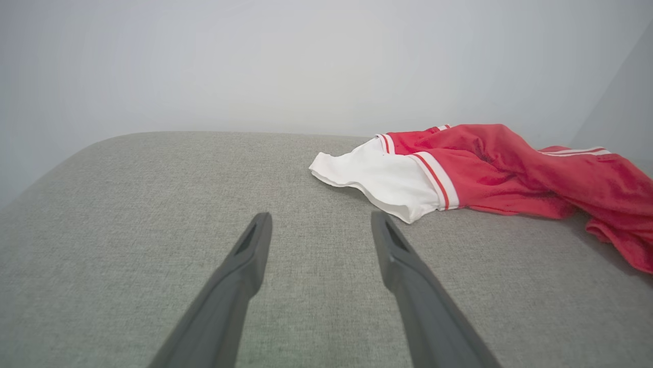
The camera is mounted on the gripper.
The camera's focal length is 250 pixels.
### Estimate depth: pixel [583, 166]. [centimetres]
Roughly 23.0 centimeters from the viewpoint.

### In the actual world, pixel [221, 39] is how far from pixel [570, 141]? [centimetres]
About 84.8 centimeters.

### Say the depth of pixel [572, 222]. [centimetres]
Pixel [572, 222] sits about 23.8 centimeters away.

### Which object, pixel [369, 93] or pixel [221, 39], has more distance to the camera?
Farther: pixel [369, 93]

### is the camera less than 40 centimeters away from pixel [570, 141]
Reply YES or NO.
NO

### Along the viewing direction, how far away is pixel [296, 36]? [centimetres]
The depth is 44.4 centimeters.

### Depth reading at pixel [86, 225]? [centimetres]
It's roughly 22.1 centimeters from the lens.

